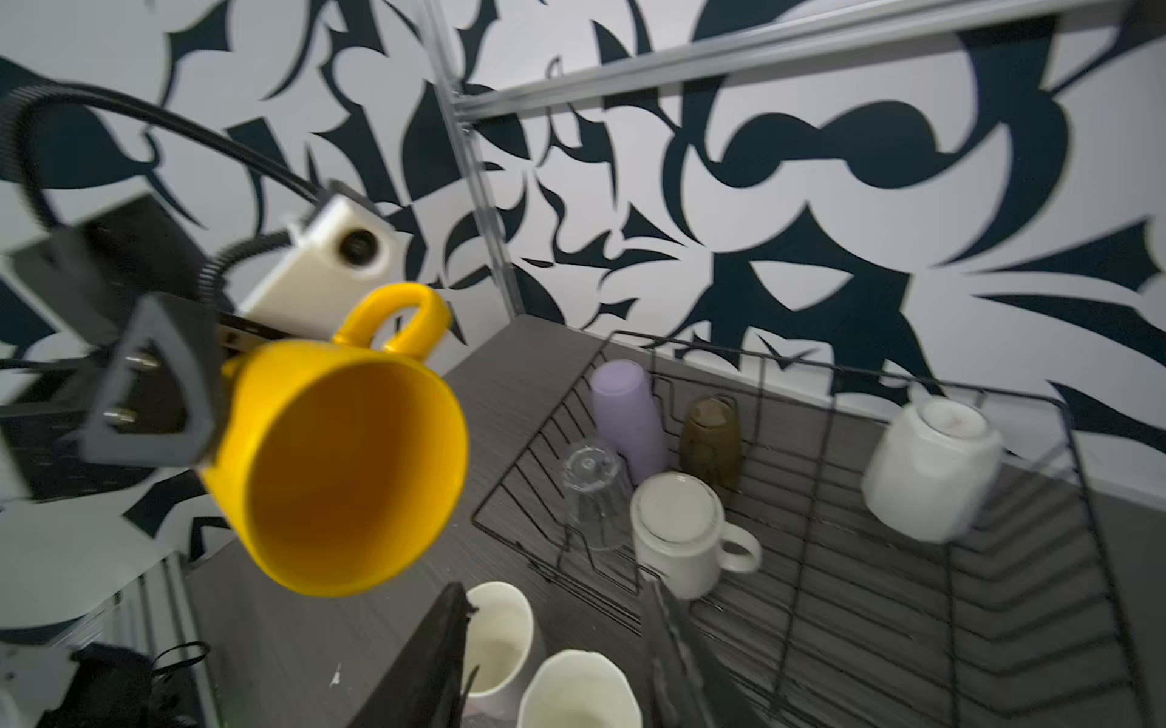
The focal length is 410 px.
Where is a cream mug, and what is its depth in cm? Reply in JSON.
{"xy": [682, 529], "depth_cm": 35.9}
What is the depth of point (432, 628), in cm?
7.7
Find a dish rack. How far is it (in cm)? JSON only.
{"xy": [876, 628], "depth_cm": 36.3}
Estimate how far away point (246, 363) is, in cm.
16.8
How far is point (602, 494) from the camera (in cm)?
41.6
